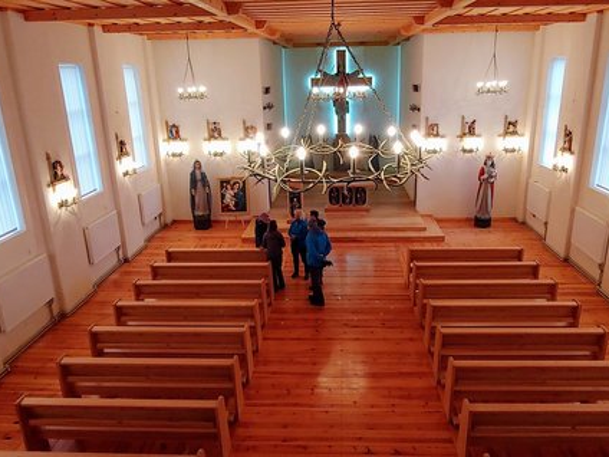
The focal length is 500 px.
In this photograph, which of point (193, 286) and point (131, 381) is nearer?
point (131, 381)

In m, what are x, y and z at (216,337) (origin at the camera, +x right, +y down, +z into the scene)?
(-1.02, 1.26, 5.91)

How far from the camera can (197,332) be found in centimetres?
588

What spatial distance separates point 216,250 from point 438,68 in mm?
6991

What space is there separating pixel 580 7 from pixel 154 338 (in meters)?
8.11

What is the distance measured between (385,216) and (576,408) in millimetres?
8301

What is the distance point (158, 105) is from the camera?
12.3 meters

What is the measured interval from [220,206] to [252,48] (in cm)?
393

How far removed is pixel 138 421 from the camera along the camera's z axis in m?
4.61

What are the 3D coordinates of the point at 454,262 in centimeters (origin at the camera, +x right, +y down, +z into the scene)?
(247, 55, 818)

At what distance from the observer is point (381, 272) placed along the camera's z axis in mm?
9399

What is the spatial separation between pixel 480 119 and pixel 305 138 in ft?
26.9

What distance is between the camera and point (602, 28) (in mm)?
8457

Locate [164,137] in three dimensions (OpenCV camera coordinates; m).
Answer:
(-3.39, -2.22, 12.43)

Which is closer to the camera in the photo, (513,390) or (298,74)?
(513,390)

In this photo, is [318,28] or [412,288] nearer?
[412,288]

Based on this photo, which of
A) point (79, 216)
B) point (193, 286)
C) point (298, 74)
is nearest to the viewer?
point (193, 286)

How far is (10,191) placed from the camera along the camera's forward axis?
7.18 m

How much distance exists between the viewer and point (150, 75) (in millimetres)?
11918

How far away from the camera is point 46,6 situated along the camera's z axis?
23.0 ft

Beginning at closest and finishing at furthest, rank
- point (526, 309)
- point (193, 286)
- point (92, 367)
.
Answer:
point (92, 367) → point (526, 309) → point (193, 286)

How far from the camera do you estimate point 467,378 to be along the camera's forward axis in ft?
16.6

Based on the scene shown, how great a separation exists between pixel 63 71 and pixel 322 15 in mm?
4430
